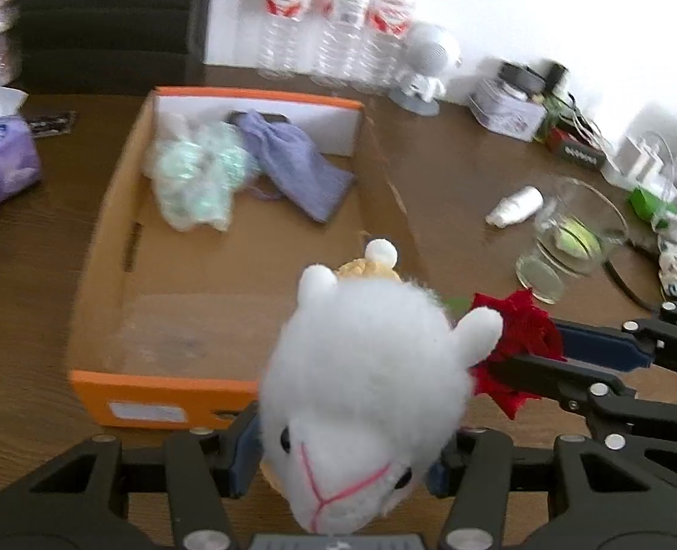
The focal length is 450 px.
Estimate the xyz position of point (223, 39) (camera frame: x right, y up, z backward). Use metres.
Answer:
(-0.172, 0.356, -0.595)

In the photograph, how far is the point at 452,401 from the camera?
0.306ft

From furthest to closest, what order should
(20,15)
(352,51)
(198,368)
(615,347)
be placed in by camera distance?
(352,51) → (20,15) → (198,368) → (615,347)

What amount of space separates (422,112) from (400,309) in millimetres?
606

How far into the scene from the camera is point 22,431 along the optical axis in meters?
0.23

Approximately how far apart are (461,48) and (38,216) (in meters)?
0.62

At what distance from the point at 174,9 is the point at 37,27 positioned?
199mm

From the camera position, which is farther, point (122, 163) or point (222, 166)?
point (222, 166)

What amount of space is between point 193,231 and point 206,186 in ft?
0.14

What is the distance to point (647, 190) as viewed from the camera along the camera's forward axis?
0.64 metres

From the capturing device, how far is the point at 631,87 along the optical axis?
2.180 feet

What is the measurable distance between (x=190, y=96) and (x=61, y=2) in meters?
0.25

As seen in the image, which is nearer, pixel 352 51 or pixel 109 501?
pixel 109 501

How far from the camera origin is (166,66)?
49.4 cm

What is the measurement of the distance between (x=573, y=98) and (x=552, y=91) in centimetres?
5.4

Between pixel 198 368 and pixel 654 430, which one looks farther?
pixel 198 368

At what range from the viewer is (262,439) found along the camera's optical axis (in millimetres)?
105

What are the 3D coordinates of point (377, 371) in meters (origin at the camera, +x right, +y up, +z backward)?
(0.008, -0.020, -0.090)

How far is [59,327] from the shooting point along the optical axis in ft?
0.95

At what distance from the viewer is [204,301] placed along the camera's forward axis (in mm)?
332

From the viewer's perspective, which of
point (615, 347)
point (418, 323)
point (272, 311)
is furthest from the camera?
point (272, 311)

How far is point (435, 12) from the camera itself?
0.58 m

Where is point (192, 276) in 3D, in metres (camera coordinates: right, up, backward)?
(-0.116, 0.000, -0.345)
